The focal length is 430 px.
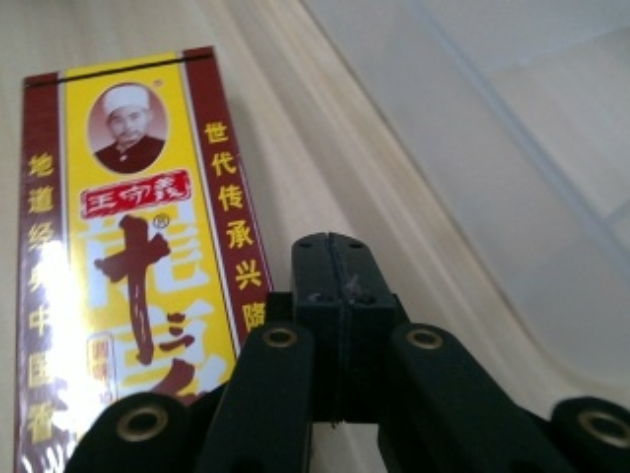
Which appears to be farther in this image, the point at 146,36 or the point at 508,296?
the point at 146,36

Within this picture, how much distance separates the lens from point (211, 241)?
10.3 cm

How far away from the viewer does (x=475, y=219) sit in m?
0.120

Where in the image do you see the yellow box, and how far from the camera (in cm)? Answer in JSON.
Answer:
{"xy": [132, 267], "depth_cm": 9.9}

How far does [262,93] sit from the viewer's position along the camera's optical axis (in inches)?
6.13

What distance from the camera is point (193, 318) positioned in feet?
0.313

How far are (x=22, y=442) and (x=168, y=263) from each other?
48 millimetres

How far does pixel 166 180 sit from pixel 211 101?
0.029 metres

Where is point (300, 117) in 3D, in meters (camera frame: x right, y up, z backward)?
(-0.005, 0.042, -0.152)

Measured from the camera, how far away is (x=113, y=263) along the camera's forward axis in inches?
3.89

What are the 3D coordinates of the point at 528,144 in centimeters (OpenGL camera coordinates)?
(4.3, 1.8, -8.9)

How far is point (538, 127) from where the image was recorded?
15.8cm

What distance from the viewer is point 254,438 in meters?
0.049

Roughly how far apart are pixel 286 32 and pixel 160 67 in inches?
2.56

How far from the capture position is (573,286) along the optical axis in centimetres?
9.4

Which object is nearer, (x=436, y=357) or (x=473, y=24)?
(x=436, y=357)

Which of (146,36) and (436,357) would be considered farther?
(146,36)

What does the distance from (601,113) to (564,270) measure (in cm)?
9.9
